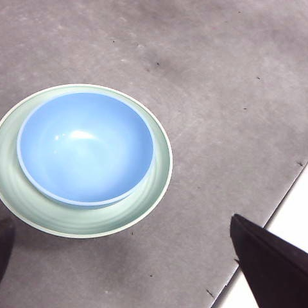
(1) What distance lies between the bowl at (85, 146) and the tips of the gripper?
(A) 22.5 centimeters (B) 15.3 centimeters (C) 33.1 centimeters
Solution: A
(2) is the plate at (23, 199) more right than the gripper fingers
(A) No (B) Yes
Solution: A
(3) How far does the hand have to reach forward to get level with the plate at (23, 199)?
(A) 43.4 centimeters (B) 22.9 centimeters (C) 6.3 centimeters (D) 12.0 centimeters
Solution: D
